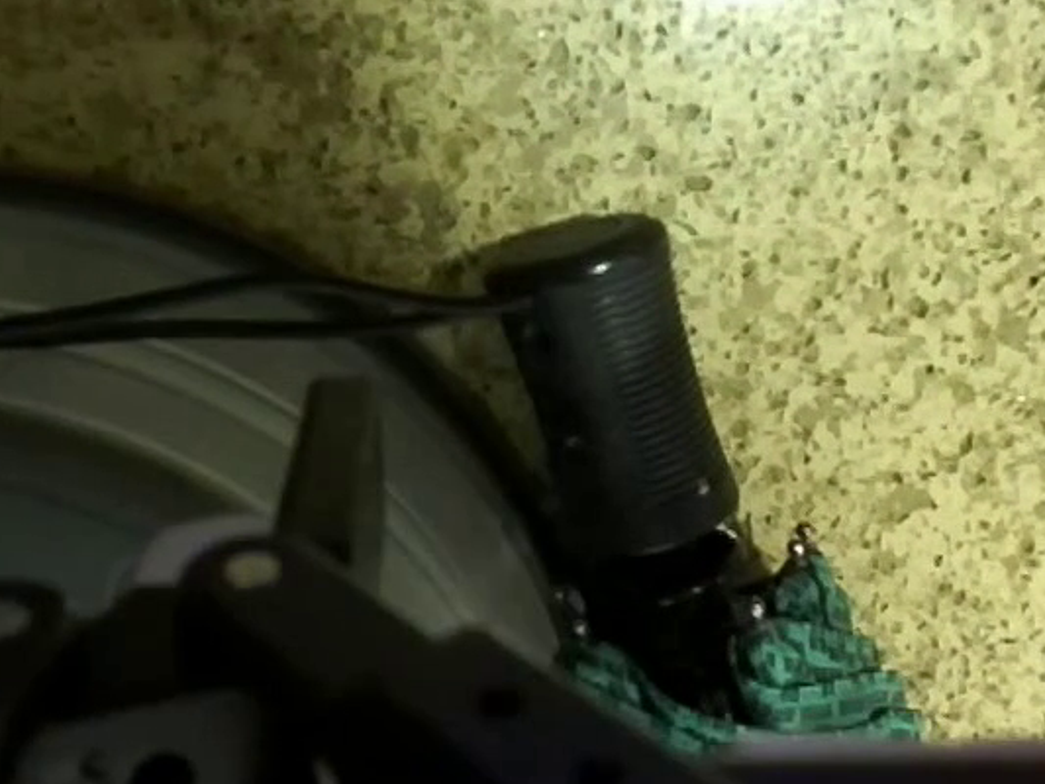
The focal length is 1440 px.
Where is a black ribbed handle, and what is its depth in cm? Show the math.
Location: (646, 483)
Edge pixels: (536, 408), (695, 365)
Apparent size = sqrt((695 - 536)^2 + (408 - 365)^2) = 165 px
Physical size ≈ 3.0 cm
Depth = focal length * physical size / apparent size = 1440 * 3.0 / 165 = 26.2 cm
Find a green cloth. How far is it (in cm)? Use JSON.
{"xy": [820, 688], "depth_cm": 25.7}
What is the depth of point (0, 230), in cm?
26.1
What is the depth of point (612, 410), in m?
0.256
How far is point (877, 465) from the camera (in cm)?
30.6
